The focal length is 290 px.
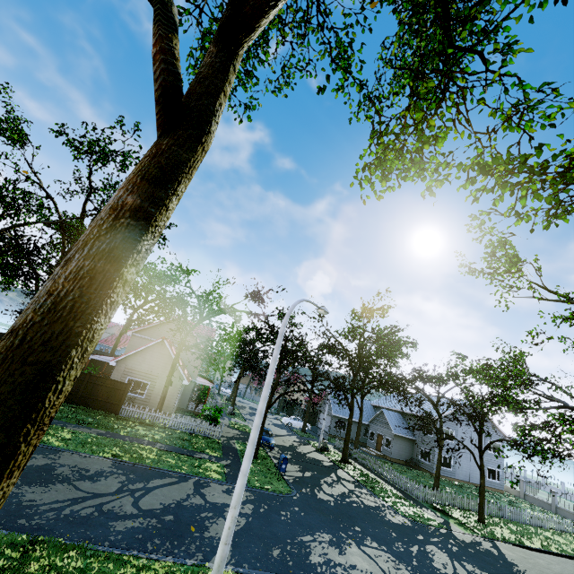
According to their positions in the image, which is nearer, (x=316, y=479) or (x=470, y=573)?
(x=470, y=573)

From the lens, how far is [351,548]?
11.9 metres

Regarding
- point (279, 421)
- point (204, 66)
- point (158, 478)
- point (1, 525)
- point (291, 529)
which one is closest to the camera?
point (204, 66)

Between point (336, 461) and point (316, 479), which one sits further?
point (336, 461)

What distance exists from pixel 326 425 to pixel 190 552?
131ft

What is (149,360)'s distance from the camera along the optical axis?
2652cm

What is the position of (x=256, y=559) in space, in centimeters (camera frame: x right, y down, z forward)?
(-99, 897, 945)

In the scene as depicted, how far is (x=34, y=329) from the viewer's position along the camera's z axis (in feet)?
12.3

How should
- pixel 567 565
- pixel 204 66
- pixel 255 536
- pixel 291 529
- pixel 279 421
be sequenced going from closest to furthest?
pixel 204 66, pixel 255 536, pixel 291 529, pixel 567 565, pixel 279 421

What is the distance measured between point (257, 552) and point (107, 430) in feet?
42.6

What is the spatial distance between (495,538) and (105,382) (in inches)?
1124

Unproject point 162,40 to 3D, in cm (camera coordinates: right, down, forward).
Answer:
(-241, -478, 557)

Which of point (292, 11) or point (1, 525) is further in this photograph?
point (292, 11)

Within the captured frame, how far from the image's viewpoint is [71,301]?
4.00 metres

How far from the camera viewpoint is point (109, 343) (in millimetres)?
65875

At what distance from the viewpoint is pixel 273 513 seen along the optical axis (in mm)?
13125

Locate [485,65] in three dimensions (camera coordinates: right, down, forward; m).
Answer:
(5.76, -6.44, 8.32)

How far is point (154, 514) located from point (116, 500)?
1595 mm

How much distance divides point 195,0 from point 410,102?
1077 cm

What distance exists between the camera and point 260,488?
15.7 m

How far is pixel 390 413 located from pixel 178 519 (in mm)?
36164

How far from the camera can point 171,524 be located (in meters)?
10.1

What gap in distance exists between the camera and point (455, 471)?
33781 mm
